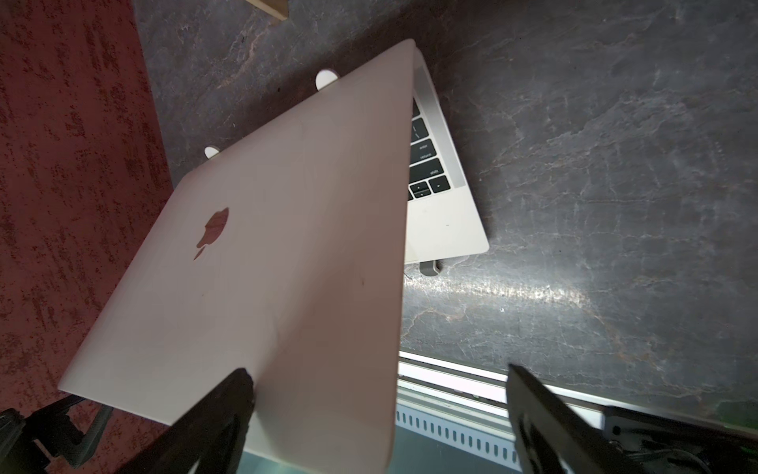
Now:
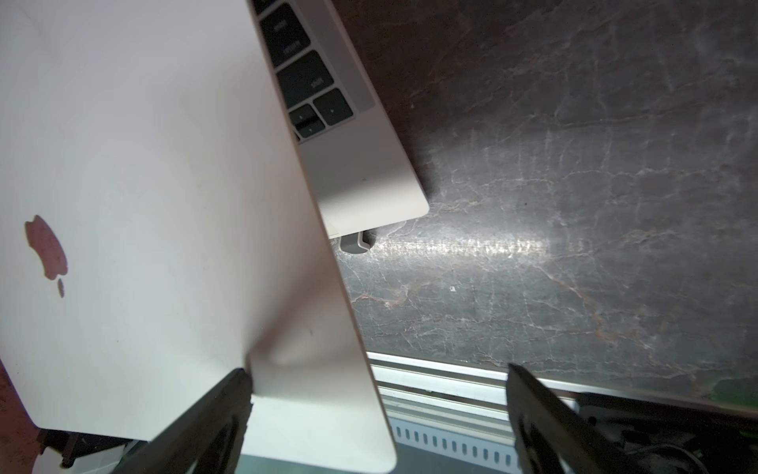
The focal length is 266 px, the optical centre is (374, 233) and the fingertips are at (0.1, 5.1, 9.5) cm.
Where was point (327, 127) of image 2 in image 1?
[432, 194]
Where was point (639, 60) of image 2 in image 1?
[636, 166]
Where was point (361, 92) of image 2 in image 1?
[457, 177]
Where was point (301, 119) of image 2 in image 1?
[418, 188]
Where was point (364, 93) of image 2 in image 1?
[459, 178]
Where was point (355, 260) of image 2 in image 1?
[426, 281]
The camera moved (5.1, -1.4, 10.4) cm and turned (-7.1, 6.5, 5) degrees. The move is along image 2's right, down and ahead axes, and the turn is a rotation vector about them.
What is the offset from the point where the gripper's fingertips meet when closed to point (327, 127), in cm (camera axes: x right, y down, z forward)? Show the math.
Match in image 1: (432, 194)
Lens distortion: small
Corrected for the turn = (432, 194) rotated by (7.1, -6.5, -5) degrees = (397, 157)
Shift in x = 397 - 327 = 70 px
Pixels from centre = 397 - 374 = 23 px
Depth = (focal length * move right - pixels from centre * move ahead) / shift = (266 * 5.1 - 23 * 10.4) / 70 = (1356.6 - 239.2) / 70 = 1117.4 / 70 = 16.0 cm
Right of the camera ~ -2.8 cm
Down from the camera ~ -5.9 cm
Offset = (right, down, depth) - fingertips = (-2.8, -5.9, 16.0) - (0.1, 5.1, 9.5) = (-2.9, -11.0, 6.5) cm
Between the fingers? no
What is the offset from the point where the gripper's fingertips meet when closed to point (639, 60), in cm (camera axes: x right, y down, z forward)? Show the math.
Match in image 1: (636, 166)
Lens distortion: small
Corrected for the turn = (636, 166) rotated by (7.1, -6.5, -5) degrees = (584, 118)
Shift in y = 118 - 60 = 58 px
Pixels from centre = 118 - 233 = -115 px
Depth = (focal length * move down - pixels from centre * move ahead) / shift = (266 * (-1.4) - (-115) * 10.4) / 58 = (-372.4 - (-1196)) / 58 = 823.6 / 58 = 14.2 cm
Right of the camera ~ 14.2 cm
Down from the camera ~ -8.6 cm
Offset = (right, down, depth) - fingertips = (14.2, -8.6, 14.2) - (0.1, 5.1, 9.5) = (14.1, -13.7, 4.7) cm
Between the fingers? no
